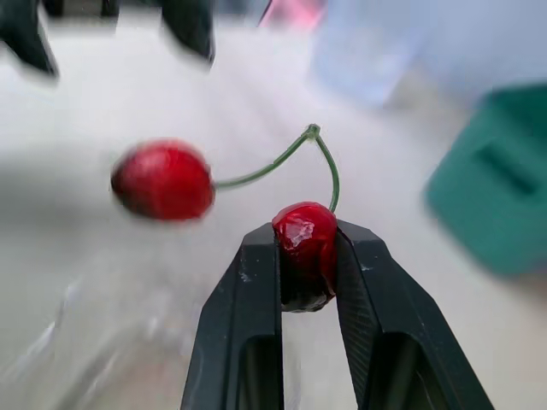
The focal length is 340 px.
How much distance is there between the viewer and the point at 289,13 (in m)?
0.958

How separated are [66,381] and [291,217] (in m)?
0.241

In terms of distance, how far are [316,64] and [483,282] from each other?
1.349 ft

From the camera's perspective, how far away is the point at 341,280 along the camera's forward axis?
3.22 inches

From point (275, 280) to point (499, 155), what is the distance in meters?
0.341

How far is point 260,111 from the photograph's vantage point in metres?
0.489

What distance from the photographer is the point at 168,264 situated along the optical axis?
306 millimetres

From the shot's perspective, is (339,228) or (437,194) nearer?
(339,228)

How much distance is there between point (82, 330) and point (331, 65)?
49.4 cm

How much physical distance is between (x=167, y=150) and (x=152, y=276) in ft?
0.771

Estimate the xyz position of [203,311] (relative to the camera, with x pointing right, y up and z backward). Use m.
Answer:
(-0.013, -0.020, -0.064)

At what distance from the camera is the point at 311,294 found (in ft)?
0.287

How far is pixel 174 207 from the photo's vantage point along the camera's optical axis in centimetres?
8.6

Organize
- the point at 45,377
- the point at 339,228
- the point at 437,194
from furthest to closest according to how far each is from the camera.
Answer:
the point at 437,194
the point at 45,377
the point at 339,228

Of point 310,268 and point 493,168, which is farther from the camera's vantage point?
point 493,168

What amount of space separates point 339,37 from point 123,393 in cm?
52.7

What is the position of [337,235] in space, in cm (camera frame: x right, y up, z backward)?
(1.6, -0.8, -8.7)

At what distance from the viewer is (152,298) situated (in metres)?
0.283

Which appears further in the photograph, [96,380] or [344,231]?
[96,380]

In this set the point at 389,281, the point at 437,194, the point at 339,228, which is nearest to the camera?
the point at 389,281

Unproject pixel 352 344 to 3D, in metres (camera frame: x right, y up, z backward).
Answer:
(0.017, -0.030, -0.071)

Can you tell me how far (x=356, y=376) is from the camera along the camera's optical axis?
69 millimetres

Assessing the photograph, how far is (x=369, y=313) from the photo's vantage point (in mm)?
61
